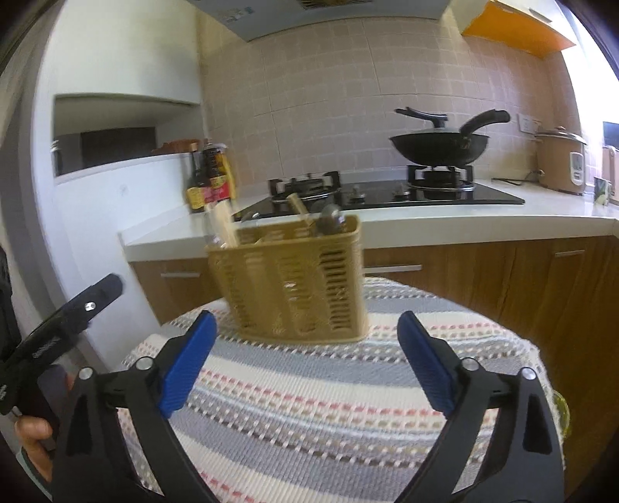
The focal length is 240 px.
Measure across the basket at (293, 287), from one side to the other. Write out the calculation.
True size ≈ 16.1 cm
Edge pixels: (282, 223), (294, 343)
Apparent size = √((294 − 282)² + (343 − 223)²) = 121 px
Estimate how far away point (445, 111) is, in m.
0.727
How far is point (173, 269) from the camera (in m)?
0.543
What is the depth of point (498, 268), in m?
0.377
